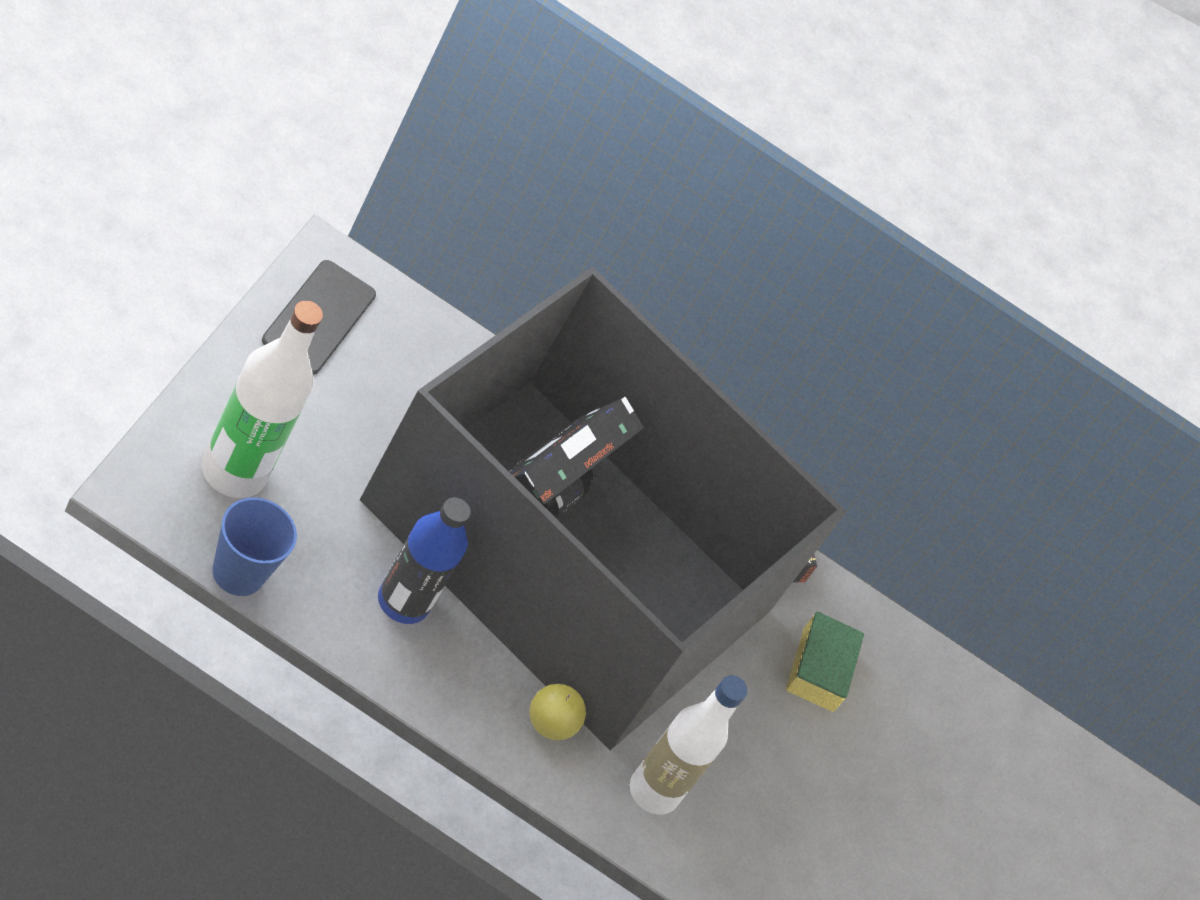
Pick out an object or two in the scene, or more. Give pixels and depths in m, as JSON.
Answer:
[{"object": "phone", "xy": [336, 305], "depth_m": 3.636}, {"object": "cup", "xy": [252, 545], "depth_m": 3.395}]

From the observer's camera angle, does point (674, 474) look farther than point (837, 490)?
No

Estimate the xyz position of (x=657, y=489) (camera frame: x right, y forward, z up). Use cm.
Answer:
(6.7, 362.9, -4.6)

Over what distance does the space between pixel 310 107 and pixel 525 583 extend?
6.090ft

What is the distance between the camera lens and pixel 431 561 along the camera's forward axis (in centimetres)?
333.2

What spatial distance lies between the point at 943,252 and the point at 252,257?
1255mm

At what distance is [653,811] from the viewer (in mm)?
3404

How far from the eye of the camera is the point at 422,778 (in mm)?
4425

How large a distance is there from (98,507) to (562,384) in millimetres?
584

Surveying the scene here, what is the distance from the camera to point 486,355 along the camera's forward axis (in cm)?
341.8

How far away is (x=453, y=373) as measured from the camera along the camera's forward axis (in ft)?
11.04

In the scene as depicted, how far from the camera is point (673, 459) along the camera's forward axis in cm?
358.4

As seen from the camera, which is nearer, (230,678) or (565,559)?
(565,559)

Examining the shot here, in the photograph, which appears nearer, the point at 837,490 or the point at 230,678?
the point at 837,490

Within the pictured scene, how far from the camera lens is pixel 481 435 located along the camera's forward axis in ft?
11.85

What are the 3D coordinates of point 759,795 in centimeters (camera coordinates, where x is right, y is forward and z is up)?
(17.8, 347.1, -38.5)

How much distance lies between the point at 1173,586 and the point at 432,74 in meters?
1.13

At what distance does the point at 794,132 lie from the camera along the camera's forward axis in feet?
17.77
